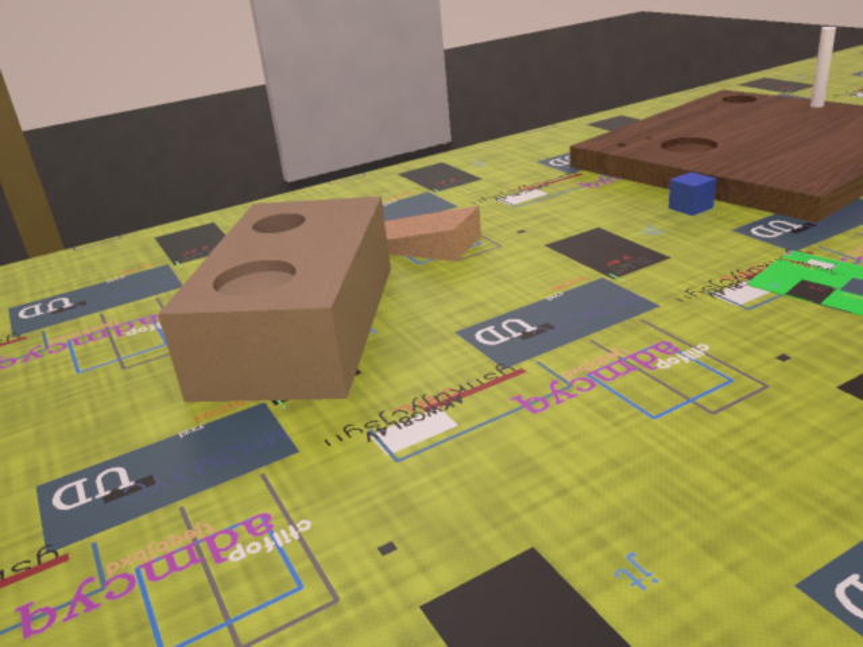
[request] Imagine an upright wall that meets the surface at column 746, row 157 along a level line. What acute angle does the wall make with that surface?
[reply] 90°
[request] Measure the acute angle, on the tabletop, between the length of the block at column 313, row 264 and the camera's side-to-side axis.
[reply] 84°
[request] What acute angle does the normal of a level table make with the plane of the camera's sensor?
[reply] 29°
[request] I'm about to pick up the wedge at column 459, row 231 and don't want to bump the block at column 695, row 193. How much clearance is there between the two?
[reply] 12.9 centimetres
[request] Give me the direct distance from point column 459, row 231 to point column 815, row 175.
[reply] 23.6 centimetres
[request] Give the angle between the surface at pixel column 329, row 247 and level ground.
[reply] 0°
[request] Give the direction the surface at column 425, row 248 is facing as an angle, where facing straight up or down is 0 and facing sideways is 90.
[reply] 90°
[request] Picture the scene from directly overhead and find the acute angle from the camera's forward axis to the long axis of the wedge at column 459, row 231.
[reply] 62°
